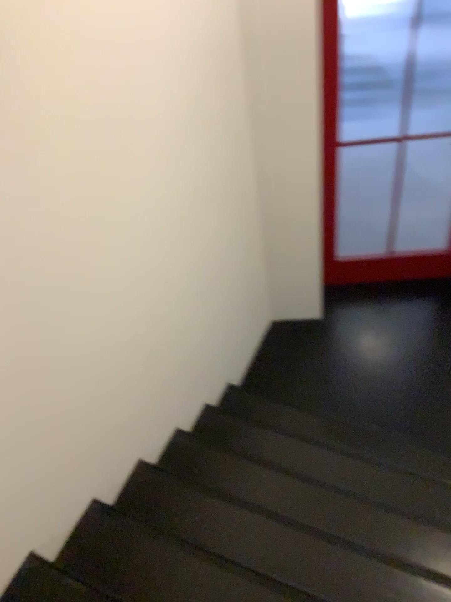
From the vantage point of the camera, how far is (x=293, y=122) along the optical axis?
8.45 feet

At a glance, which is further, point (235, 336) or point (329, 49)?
point (235, 336)

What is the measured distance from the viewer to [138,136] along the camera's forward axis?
1.78m

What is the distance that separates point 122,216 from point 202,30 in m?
0.86

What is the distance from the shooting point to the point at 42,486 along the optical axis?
167cm

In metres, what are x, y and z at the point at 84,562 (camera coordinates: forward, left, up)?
(1.78, 0.50, -0.92)

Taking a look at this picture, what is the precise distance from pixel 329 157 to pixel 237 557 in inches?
92.0

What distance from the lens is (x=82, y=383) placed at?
69.5 inches

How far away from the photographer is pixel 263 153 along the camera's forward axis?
2.73 metres

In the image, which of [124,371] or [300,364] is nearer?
[124,371]

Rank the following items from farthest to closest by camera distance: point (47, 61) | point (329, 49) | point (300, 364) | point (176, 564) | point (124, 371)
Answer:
point (300, 364), point (329, 49), point (124, 371), point (176, 564), point (47, 61)

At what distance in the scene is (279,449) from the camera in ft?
8.18

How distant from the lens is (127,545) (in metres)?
1.81

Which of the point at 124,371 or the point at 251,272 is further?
the point at 251,272

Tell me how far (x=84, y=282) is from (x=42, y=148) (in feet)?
1.50

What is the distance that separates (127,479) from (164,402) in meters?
0.38

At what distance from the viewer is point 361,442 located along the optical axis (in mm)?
2627

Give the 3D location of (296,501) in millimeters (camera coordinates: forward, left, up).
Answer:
(2156, -295, -854)

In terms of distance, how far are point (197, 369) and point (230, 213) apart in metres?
0.83

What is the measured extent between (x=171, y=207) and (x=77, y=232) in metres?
0.58

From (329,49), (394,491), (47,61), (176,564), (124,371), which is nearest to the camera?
(47,61)

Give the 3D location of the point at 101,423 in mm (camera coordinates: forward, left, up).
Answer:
(1921, 474, -468)

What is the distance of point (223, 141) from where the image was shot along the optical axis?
242cm
